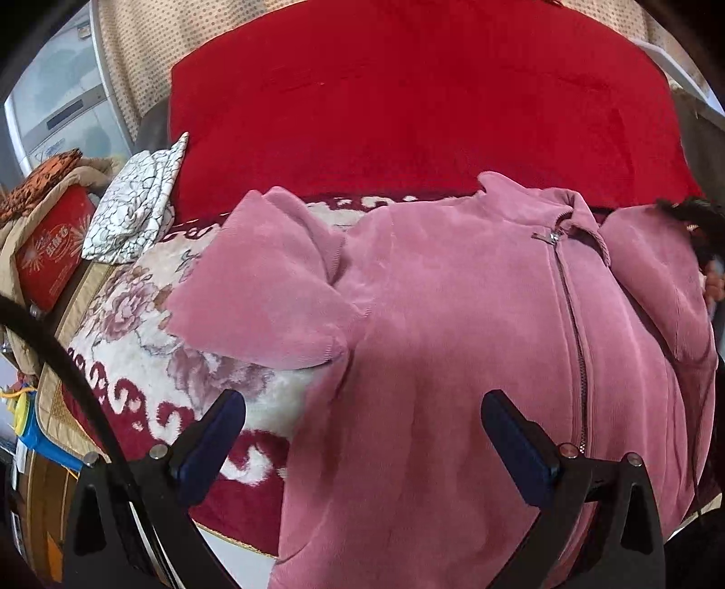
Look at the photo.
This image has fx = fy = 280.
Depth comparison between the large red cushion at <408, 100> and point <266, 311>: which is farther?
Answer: large red cushion at <408, 100>
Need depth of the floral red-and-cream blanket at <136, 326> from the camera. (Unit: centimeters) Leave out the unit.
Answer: 30.5
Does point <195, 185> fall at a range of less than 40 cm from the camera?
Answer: no
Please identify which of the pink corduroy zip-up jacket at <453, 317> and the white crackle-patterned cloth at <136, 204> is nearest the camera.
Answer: pink corduroy zip-up jacket
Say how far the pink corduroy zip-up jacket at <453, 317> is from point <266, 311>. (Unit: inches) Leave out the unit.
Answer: 5.7
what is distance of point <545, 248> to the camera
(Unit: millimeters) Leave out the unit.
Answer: 235
